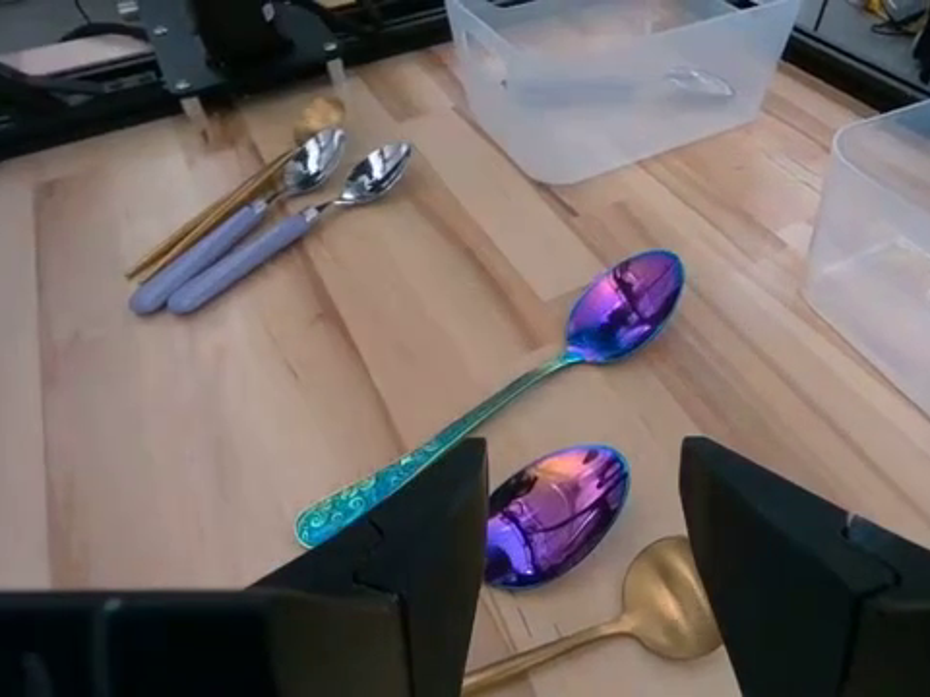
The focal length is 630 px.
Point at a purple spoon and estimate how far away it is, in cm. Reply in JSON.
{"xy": [553, 506], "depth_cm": 21.8}
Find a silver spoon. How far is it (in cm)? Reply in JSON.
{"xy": [376, 173], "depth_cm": 37.9}
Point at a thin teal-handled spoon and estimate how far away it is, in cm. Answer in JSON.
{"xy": [626, 303], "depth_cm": 28.7}
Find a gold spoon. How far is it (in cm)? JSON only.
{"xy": [665, 618], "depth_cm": 20.4}
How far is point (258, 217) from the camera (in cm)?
36.5
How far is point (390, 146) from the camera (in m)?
0.39
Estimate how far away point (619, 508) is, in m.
0.22
